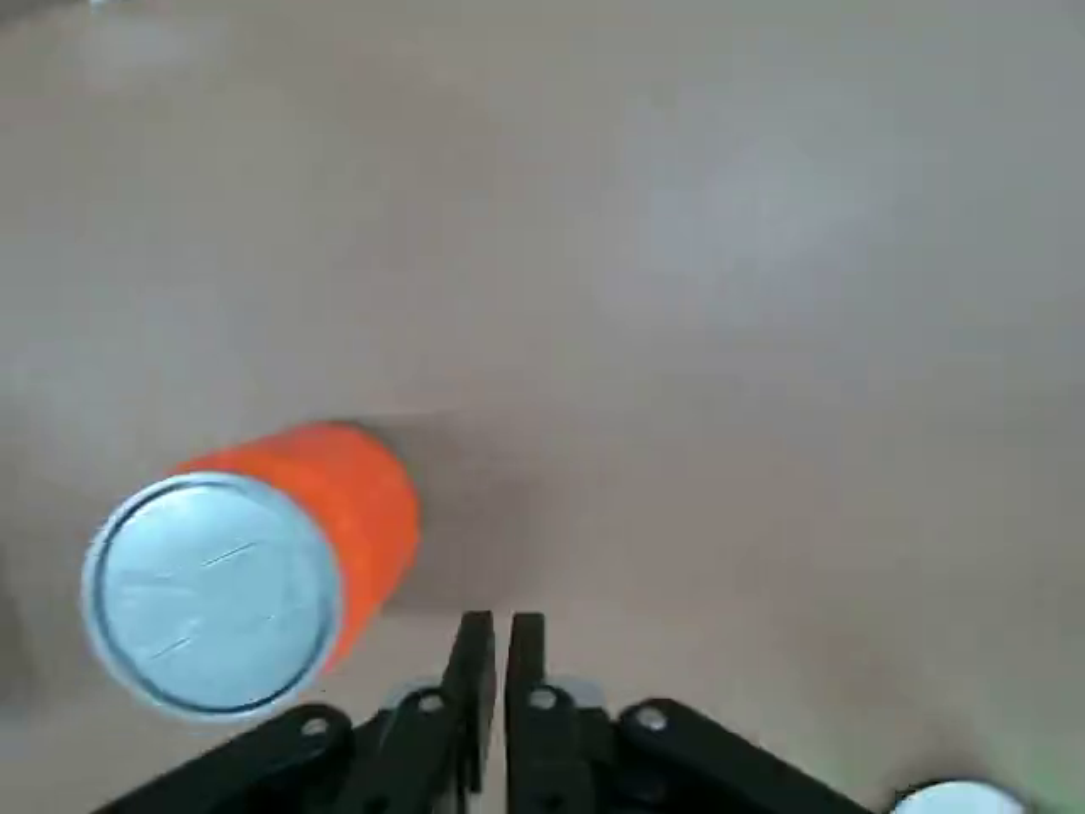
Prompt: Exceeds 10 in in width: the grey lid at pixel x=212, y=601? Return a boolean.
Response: False

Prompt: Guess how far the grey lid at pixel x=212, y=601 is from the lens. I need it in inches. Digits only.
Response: 16.0

